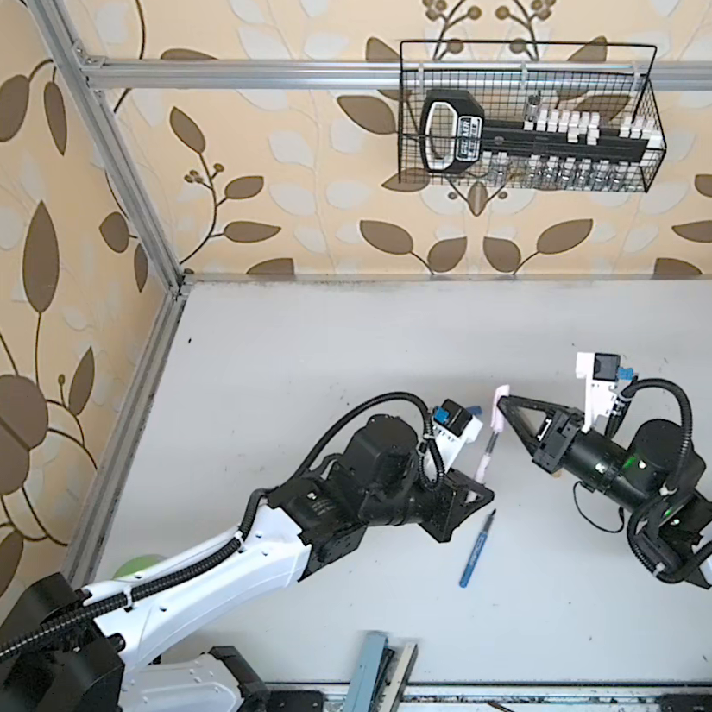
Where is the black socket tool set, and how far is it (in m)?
(455, 133), 0.848 m
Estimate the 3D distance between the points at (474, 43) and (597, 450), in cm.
60.2
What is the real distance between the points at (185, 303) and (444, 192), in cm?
53.1
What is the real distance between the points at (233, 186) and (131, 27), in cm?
28.0
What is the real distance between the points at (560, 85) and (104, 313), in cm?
81.0
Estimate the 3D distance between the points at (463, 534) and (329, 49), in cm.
72.5
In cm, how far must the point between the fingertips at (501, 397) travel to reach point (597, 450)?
12.9
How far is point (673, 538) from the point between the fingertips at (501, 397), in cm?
24.1
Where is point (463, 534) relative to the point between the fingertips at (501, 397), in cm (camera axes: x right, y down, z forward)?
-3.9, 20.8, 14.3
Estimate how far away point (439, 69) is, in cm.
91.2
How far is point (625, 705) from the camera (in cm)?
77.3
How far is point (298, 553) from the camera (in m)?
0.554
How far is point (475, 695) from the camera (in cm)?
78.0
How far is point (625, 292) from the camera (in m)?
1.215
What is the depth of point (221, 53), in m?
0.931
